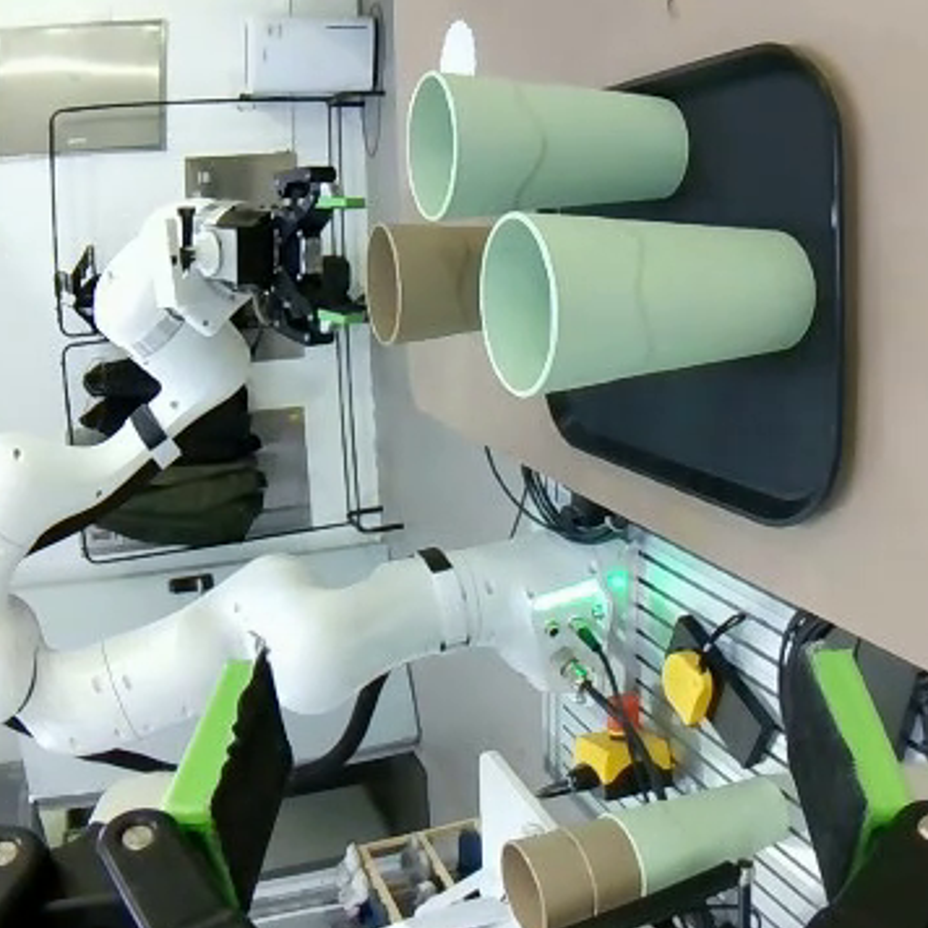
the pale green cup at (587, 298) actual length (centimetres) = 17.2
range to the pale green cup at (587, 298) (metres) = 0.410
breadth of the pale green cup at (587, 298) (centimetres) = 7.0
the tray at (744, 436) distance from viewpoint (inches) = 21.7
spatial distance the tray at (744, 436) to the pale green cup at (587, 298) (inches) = 7.3
